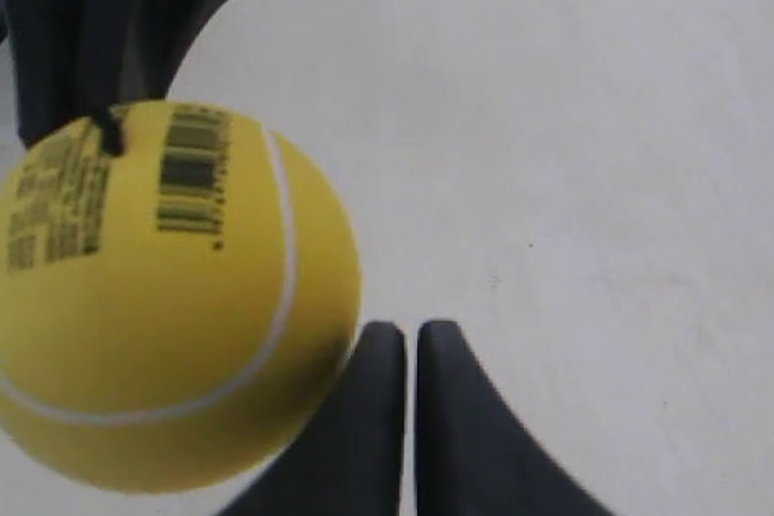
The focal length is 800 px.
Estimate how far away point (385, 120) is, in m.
0.42
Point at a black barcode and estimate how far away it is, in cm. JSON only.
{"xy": [195, 144], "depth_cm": 10.4}
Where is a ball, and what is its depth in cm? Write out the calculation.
Pixel: (162, 294)
Edge pixels: (159, 102), (159, 492)
Span in the image = 492 - 102 = 390 px
Physical span: about 5.0 cm
Distance = focal length * physical span / span in the image = 800 * 5.0 / 390 = 10.3 cm
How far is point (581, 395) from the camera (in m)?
0.26
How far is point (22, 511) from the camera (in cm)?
26.3
